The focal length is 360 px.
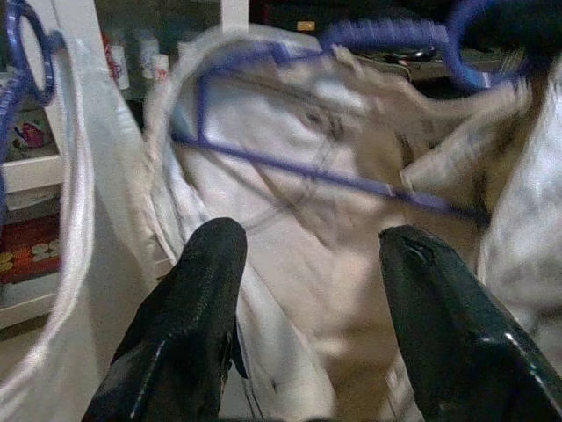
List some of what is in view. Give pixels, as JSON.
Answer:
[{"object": "jeans", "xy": [306, 255]}]

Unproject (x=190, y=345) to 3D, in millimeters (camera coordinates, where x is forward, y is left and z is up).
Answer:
(61, 16, -23)

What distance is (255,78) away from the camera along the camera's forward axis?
7.75 inches

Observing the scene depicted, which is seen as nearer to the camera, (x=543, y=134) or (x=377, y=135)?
(x=543, y=134)

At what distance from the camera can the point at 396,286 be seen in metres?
0.088

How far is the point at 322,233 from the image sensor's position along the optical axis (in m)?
0.223

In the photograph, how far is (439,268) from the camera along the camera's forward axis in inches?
2.85

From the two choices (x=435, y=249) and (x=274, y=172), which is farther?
(x=274, y=172)

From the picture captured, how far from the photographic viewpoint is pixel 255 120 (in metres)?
0.211

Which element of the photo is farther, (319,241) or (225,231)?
(319,241)

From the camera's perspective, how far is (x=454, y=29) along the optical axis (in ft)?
0.490

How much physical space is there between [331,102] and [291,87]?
2.4cm

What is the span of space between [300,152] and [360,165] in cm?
3.6

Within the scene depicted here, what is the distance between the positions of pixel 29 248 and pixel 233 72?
919 mm

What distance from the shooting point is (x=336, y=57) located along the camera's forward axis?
0.580 feet

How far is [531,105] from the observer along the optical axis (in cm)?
14.7

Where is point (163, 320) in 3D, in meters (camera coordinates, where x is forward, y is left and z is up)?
(0.063, 0.021, -0.019)
